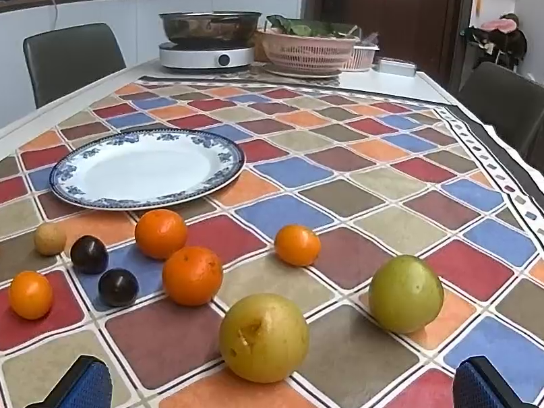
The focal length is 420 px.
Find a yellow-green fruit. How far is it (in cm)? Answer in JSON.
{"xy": [263, 330], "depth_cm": 19.7}
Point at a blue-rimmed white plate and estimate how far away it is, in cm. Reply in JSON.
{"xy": [154, 168], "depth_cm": 44.2}
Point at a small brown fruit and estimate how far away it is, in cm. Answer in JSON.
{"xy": [49, 238], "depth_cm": 29.0}
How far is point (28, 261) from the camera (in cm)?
29.1
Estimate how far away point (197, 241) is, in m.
0.331
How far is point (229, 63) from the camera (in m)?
0.913
